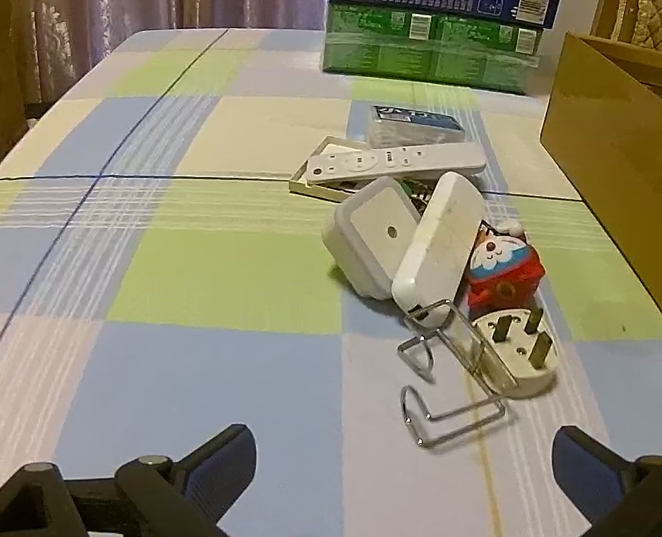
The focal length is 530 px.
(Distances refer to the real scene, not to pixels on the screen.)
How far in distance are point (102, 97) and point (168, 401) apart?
0.447 metres

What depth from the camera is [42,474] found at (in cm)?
8.3

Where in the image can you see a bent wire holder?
[455,414]

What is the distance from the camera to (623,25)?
2.325ft

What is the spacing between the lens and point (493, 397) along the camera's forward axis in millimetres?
270

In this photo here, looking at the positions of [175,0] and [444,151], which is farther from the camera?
[175,0]

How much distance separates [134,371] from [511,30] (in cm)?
55.5

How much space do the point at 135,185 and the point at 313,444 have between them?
284mm

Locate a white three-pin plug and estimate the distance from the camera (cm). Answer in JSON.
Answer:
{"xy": [518, 358], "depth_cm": 26.8}

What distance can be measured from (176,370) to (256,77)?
0.439 m

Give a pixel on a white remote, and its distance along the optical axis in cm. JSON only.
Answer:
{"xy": [395, 164], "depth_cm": 41.9}

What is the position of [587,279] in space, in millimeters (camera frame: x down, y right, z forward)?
(6, 186, 353)

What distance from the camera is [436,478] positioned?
23.3 cm

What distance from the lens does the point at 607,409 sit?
0.263m

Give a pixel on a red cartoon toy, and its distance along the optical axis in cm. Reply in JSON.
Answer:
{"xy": [501, 273], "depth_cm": 29.7}

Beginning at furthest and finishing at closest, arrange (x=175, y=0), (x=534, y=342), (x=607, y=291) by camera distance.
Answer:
(x=175, y=0) > (x=607, y=291) > (x=534, y=342)

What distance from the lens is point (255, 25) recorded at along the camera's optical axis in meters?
1.502

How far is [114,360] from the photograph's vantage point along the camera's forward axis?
0.928 feet

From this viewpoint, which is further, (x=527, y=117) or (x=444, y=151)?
(x=527, y=117)

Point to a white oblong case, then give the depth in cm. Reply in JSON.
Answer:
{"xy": [441, 241], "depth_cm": 31.7}

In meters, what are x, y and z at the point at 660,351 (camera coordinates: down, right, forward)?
(0.053, 0.217, 0.298)

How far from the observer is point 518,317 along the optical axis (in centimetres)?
29.0
